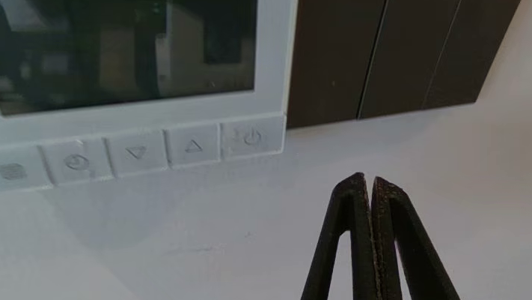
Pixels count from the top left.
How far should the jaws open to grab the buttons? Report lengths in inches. about 0.6 inches
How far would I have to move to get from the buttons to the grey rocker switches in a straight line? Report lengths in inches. about 3.6 inches
